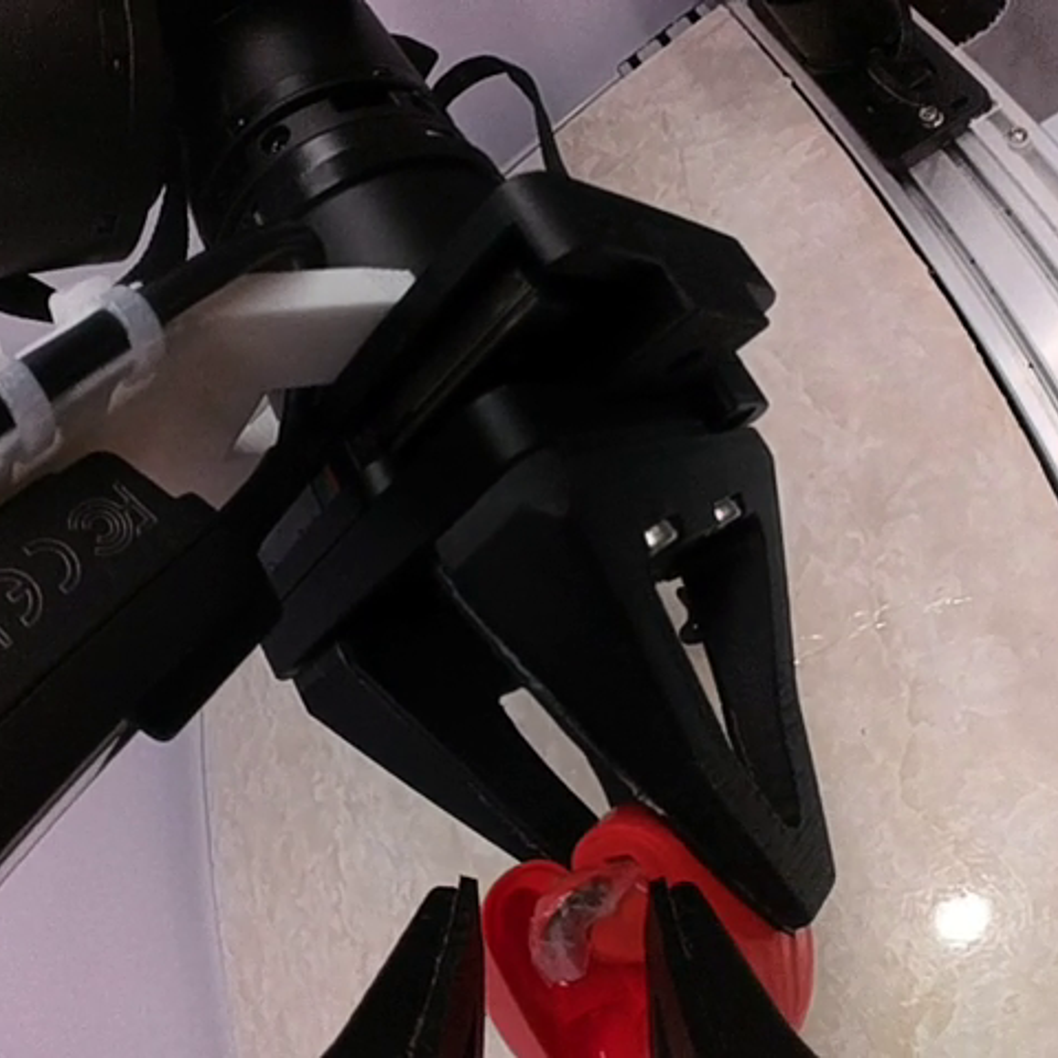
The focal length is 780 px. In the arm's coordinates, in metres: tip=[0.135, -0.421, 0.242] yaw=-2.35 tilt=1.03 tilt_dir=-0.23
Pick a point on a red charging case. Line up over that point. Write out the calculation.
Red charging case: pixel (605, 970)
Where the gripper would land: (560, 915)
Gap right in the picture: about -0.001 m
Gap up in the picture: about -0.010 m
Picture right, in the arm's axes = (cos(yaw), sin(yaw)) = (cos(-2.35), sin(-2.35)) = (-0.703, -0.711)
Picture up, in the arm's axes = (-sin(yaw), cos(yaw)) = (0.711, -0.703)
Move = gap right * picture right + gap up * picture up = -0.001 * (-0.703, -0.711) + (-0.010) * (0.711, -0.703) = (-0.006, 0.008) m
New position = tip + move = (0.135, -0.421) + (-0.006, 0.008) = (0.129, -0.413) m
Length of the move = sqrt((-0.006)^2 + 0.008^2) = 0.010 m
Lined up already (within 0.02 m)? 0.010 < 0.02, so yes
